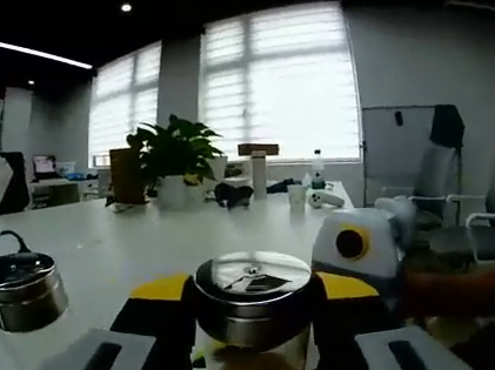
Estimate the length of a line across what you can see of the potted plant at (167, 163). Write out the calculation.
Actual size ≈ 30.1 cm
Endpoints: (142, 174), (213, 145)
Apparent size = sqrt((213 - 142)^2 + (174 - 145)^2) = 77 px
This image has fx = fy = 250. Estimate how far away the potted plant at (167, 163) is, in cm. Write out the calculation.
Distance = focal length * actual size / apparent size = 250 * 30.1 / 77 = 97.7 cm
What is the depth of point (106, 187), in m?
1.86
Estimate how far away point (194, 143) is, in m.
0.92
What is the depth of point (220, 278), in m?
0.10
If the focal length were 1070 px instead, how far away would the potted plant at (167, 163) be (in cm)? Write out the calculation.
Distance = focal length * actual size / apparent size = 1070 * 30.1 / 77 = 418.3 cm
